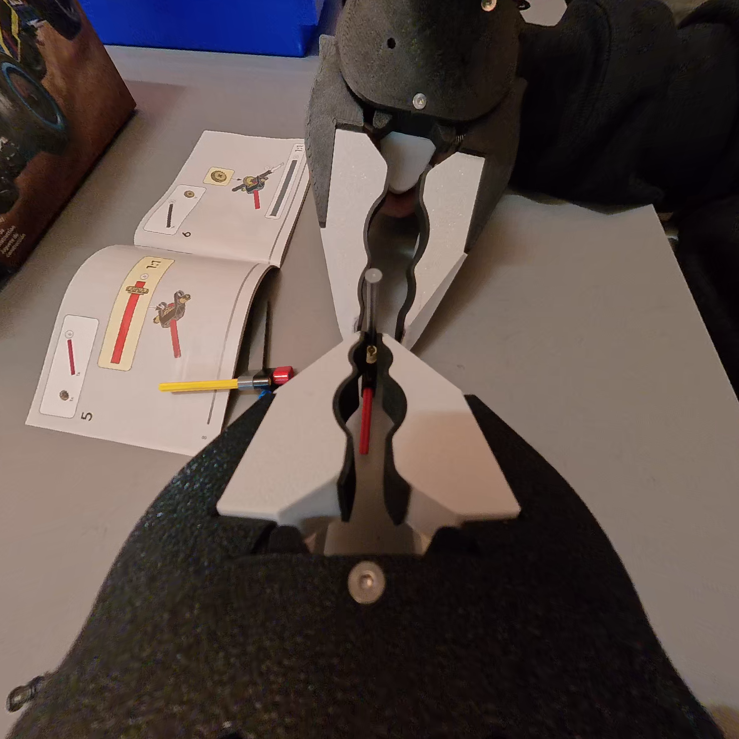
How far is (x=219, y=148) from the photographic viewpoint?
261 millimetres

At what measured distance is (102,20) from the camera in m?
0.31

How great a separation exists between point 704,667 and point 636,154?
0.29 meters

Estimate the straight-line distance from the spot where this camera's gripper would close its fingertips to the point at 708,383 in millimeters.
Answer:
203

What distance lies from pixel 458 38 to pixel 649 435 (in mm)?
211

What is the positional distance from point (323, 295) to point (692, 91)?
27.2cm

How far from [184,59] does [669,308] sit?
488 mm

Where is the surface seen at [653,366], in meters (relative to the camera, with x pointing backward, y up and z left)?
(-0.187, 0.002, -0.171)

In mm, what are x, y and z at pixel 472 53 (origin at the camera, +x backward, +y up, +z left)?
(-126, 128, -42)

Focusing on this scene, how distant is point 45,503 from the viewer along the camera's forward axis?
151 mm

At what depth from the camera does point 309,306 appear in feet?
0.66

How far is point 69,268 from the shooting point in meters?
0.21

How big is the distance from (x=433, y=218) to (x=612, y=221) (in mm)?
185

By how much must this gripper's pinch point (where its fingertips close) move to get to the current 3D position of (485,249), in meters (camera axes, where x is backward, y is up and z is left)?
(-0.070, 0.072, -0.083)

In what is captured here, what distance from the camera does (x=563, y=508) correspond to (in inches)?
2.57

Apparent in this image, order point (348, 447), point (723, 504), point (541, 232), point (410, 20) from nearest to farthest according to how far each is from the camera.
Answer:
1. point (348, 447)
2. point (410, 20)
3. point (723, 504)
4. point (541, 232)

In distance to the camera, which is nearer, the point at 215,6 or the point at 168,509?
the point at 168,509

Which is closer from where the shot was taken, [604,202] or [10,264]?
[10,264]

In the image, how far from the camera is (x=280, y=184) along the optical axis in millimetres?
244

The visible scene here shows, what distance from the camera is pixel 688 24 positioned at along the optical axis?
226 mm

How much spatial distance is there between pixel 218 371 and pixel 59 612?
12.1cm

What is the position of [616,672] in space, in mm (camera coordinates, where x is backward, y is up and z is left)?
(-41, -40, -33)

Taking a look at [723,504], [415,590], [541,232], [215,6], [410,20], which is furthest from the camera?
[215,6]

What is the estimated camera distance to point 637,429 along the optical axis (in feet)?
0.56

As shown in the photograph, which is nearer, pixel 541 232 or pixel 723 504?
pixel 723 504

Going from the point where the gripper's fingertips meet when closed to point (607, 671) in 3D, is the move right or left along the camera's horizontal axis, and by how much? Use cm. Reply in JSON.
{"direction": "right", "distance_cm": 3.2}

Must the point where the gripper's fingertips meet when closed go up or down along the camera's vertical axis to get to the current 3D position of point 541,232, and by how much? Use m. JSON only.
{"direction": "up", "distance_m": 0.087}
